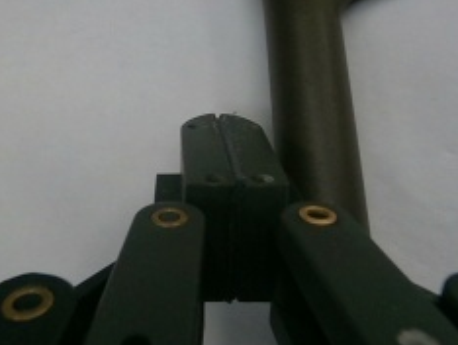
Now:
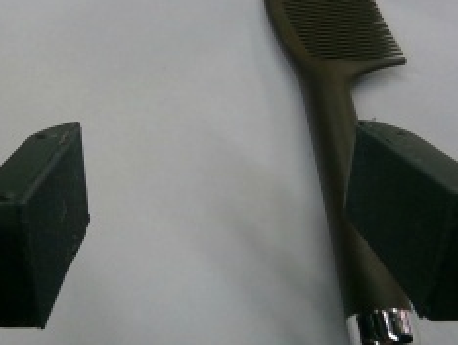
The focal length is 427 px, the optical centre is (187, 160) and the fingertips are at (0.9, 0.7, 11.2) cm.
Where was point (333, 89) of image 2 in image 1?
[312, 13]
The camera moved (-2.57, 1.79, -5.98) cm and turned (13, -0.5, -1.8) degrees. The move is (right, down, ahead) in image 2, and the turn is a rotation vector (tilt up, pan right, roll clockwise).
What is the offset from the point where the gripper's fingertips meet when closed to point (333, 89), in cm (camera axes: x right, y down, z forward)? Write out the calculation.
Same point in image 1: (312, 13)
Lens distortion: small
With the camera's turn undone = (312, 13) rotated by (-13, 0.5, 1.8) degrees = (313, 119)
Parallax in y = 119 - 89 = 30 px
Pixels from centre = 119 - 160 = -41 px
Depth = (focal length × move down - pixels from centre × move ahead) / parallax = (427 × 1.79 - (-41) × (-5.98)) / 30 = (764.33 - 245.18) / 30 = 519.15 / 30 = 17.3 cm
Right of the camera = (x - centre x) × depth / focal length = (333 - 187) × 17.3 / 427 = 5.9 cm
Down from the camera = (y - centre y) × depth / focal length = (89 - 160) × 17.3 / 427 = -2.9 cm
Offset = (right, down, depth) - fingertips = (5.9, -2.9, 17.3) - (0.9, 0.7, 11.2) = (5.0, -3.6, 6.1) cm
Between the fingers? no
